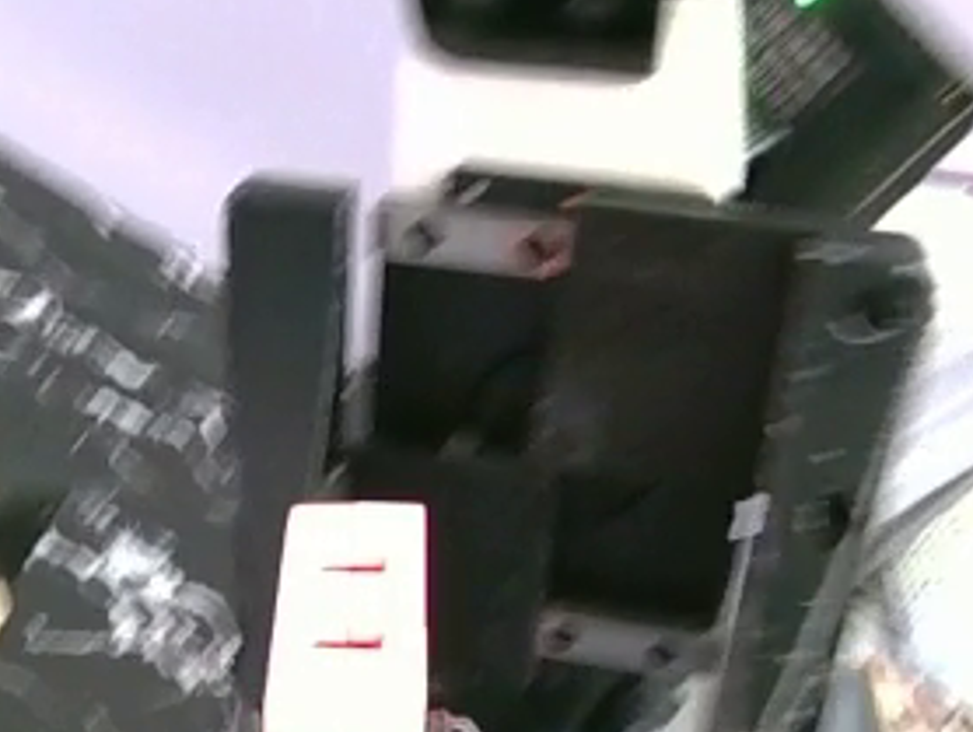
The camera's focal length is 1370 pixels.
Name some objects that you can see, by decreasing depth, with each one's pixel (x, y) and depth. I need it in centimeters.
- black plastic part: [460, 358]; 22.6 cm
- black plastic part: [666, 337]; 21.6 cm

